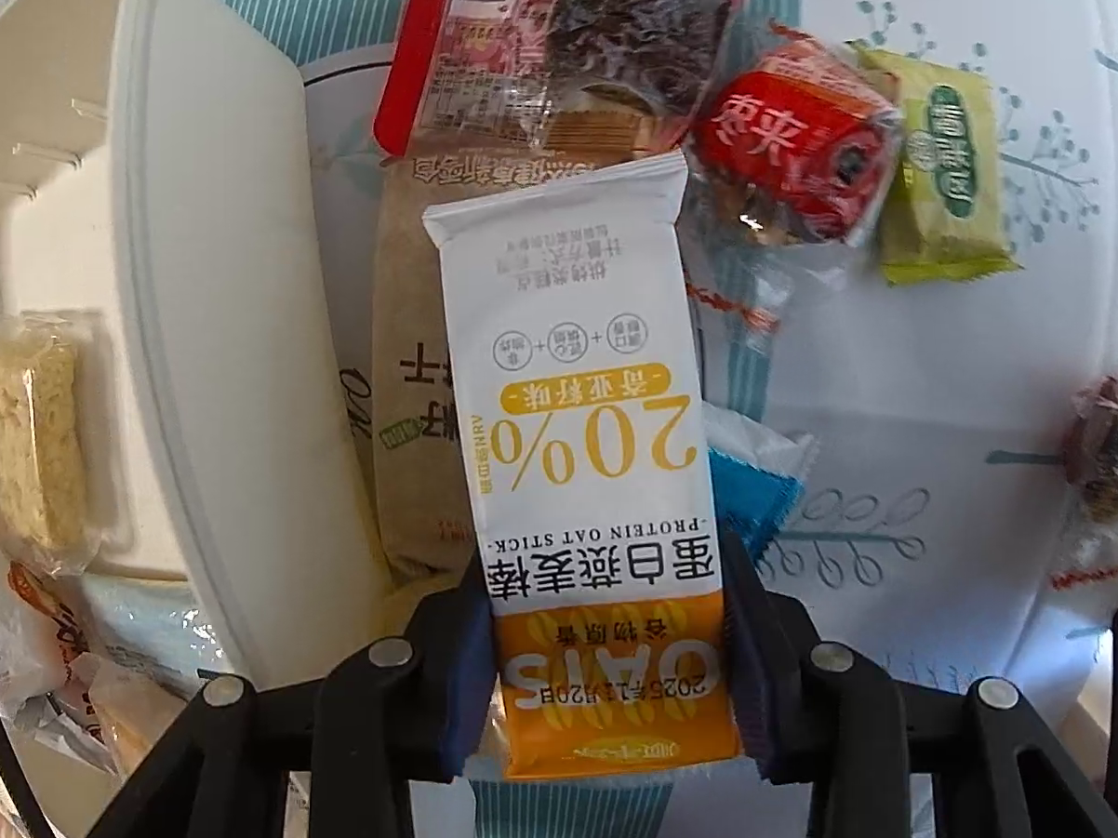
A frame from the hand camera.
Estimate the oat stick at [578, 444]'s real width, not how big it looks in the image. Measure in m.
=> about 0.040 m
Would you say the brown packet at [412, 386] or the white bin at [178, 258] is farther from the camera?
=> the brown packet
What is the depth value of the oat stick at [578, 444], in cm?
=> about 9.3 cm
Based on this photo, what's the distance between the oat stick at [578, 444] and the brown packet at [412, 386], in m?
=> about 0.067 m
